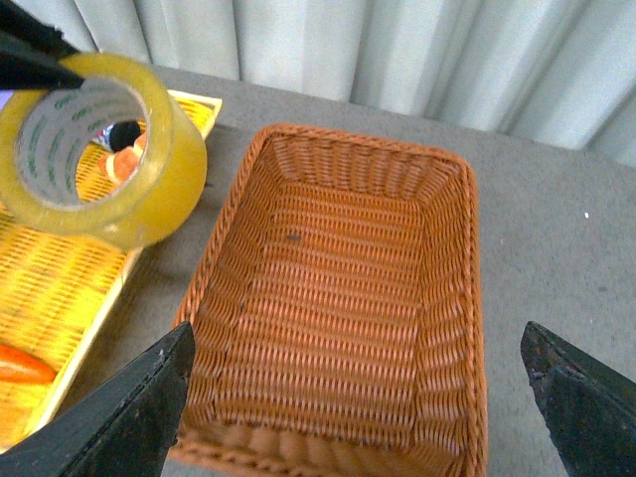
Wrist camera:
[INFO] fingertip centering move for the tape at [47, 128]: Left: 0.171 metres and up: 0.012 metres
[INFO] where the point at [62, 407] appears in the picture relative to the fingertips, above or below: Below
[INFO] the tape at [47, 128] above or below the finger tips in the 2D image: Above
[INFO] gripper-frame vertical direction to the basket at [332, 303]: Down
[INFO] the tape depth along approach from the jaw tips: 0.161 metres
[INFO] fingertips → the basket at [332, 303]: 0.288 metres
